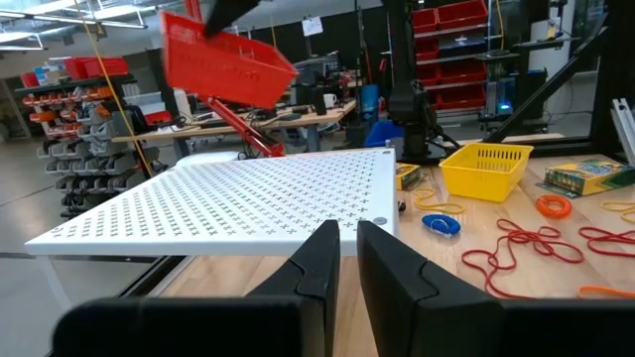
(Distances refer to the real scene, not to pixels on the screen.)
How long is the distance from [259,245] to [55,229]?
8.68 inches

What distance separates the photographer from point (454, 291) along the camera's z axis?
0.06 m

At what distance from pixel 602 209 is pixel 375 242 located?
537 mm

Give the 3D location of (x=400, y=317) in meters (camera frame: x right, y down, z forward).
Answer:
(0.017, 0.029, 0.067)

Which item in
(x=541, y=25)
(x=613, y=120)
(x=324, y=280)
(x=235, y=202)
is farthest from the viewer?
(x=541, y=25)

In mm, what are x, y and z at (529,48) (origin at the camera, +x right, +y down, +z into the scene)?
(2148, -1372, 3263)

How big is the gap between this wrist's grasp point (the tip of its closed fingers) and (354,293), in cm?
28.2

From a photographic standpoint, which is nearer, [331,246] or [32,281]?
[331,246]

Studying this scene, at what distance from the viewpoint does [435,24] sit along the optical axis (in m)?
3.63

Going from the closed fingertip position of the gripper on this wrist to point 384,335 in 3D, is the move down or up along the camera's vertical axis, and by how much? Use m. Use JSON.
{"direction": "down", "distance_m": 0.019}

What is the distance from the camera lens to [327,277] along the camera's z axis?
68mm

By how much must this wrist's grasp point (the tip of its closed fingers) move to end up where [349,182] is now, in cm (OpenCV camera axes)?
(1.9, -1.8, 20.7)

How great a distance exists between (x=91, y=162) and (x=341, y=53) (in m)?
3.02

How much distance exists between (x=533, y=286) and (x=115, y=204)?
0.46 metres

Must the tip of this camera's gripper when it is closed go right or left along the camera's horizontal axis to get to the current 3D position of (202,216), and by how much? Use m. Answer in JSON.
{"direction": "left", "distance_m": 0.115}

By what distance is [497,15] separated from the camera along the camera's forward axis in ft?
11.28

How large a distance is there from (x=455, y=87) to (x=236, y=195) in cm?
379.6

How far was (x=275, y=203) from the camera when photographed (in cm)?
29.2

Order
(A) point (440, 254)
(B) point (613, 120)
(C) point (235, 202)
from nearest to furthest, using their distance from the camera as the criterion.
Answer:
(C) point (235, 202), (A) point (440, 254), (B) point (613, 120)

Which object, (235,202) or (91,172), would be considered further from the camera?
(91,172)

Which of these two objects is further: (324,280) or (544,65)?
(544,65)

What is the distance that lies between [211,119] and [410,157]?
6.836 ft

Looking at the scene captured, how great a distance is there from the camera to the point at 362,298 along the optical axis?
35.5cm

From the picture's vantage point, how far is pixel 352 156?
408 mm

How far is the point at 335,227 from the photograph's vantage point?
9.9 cm

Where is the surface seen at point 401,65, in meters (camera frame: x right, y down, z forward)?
(0.168, -0.239, 0.661)

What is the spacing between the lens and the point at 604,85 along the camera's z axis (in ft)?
2.00
